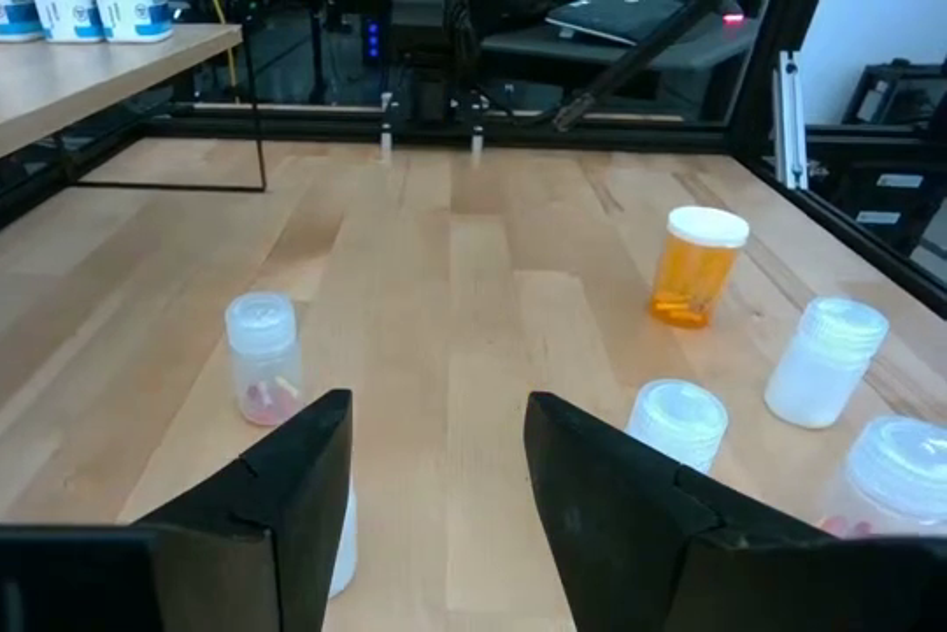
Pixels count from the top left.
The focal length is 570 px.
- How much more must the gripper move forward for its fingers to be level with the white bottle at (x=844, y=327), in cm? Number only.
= 15
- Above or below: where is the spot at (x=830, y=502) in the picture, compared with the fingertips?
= Below.
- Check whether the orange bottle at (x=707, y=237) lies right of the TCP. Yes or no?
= Yes.
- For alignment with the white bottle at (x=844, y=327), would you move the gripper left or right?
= right
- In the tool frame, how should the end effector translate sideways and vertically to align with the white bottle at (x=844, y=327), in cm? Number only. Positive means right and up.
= 20, -4
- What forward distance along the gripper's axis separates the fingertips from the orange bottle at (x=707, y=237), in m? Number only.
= 0.23
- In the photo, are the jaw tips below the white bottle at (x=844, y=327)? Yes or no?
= Yes.
